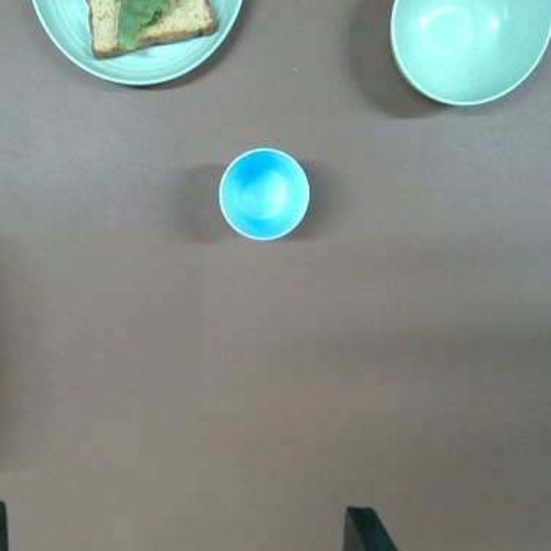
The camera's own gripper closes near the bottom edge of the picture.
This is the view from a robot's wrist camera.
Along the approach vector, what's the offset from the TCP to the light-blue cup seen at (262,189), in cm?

41.7 centimeters.

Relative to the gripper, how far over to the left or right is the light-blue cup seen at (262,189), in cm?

It comes to 5.8 centimeters to the right.

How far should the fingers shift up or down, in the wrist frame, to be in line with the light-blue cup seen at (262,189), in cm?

15.7 centimeters up.

